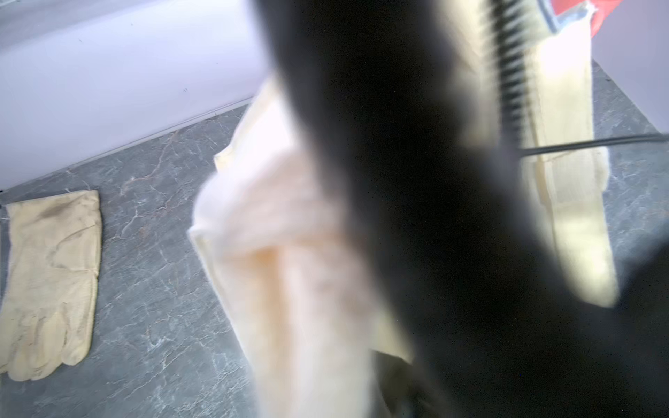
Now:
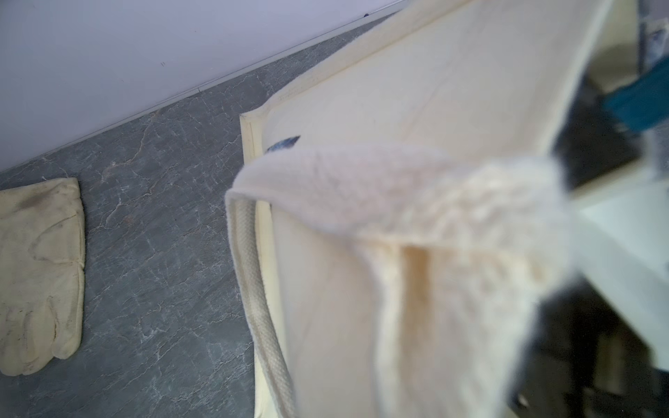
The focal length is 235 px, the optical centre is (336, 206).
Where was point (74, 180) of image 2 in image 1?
[95, 192]
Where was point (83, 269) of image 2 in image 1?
[97, 277]
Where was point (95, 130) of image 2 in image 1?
[118, 147]
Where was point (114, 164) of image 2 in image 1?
[133, 179]
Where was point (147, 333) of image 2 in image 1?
[155, 342]
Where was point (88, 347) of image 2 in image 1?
[96, 354]
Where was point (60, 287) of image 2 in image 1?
[74, 294]
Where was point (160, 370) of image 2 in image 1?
[165, 379]
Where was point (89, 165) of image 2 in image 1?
[109, 179]
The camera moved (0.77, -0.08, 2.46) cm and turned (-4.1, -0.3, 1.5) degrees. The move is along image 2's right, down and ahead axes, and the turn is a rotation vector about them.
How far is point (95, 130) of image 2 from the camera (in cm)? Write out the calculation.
Match in image 1: (118, 147)
Lens distortion: small
Without the rotation = (118, 147) rotated by (4.1, 0.3, -1.5) degrees = (114, 135)
Disparity in x = 114 - 95 = 19 px
Pixels from centre = 114 - 336 = -222 px
Depth = (focal length · move right - pixels from centre · move ahead) / disparity = (235 · 0.77 - (-222) · 2.46) / 19 = (180.95 - (-546.12)) / 19 = 727.07 / 19 = 38.3 cm
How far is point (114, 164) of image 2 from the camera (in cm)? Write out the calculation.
Match in image 1: (133, 179)
Lens distortion: small
Without the rotation = (133, 179) rotated by (4.1, 0.3, -1.5) degrees = (132, 167)
Disparity in x = 132 - 114 = 18 px
Pixels from centre = 132 - 336 = -204 px
Depth = (focal length · move right - pixels from centre · move ahead) / disparity = (235 · 0.77 - (-204) · 2.46) / 18 = (180.95 - (-501.84)) / 18 = 682.79 / 18 = 37.9 cm
